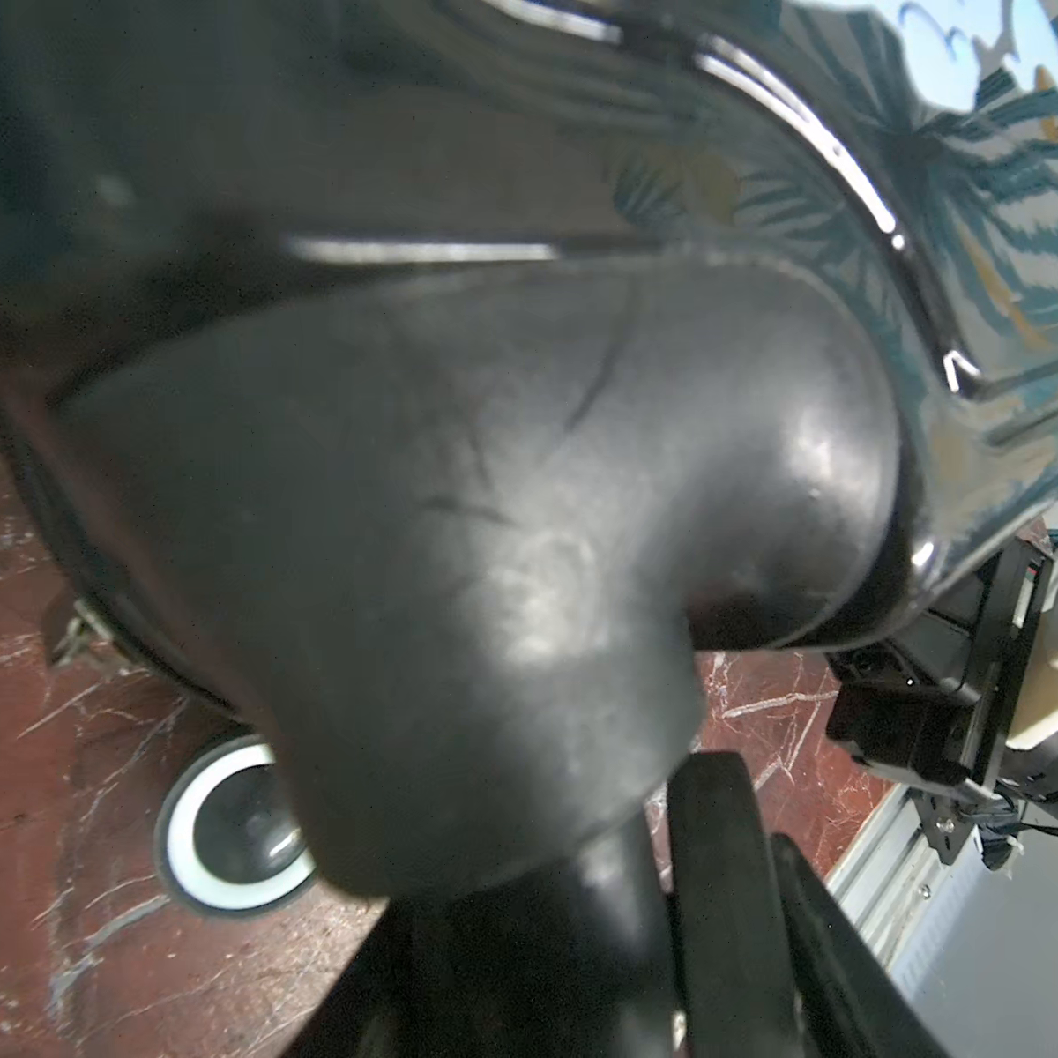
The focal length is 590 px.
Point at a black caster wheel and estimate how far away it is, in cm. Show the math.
Pixel: (235, 865)
Edges: (195, 759), (253, 916)
Span in pixels = sqrt((253 - 195)**2 + (916 - 759)**2) = 167 px
Actual span ~ 5.1 cm
Distance from the camera = focal length * actual span / span in pixels = 590 * 5.1 / 167 = 18.0 cm
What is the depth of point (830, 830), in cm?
41.4
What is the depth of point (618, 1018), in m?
0.057
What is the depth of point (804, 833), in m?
0.399
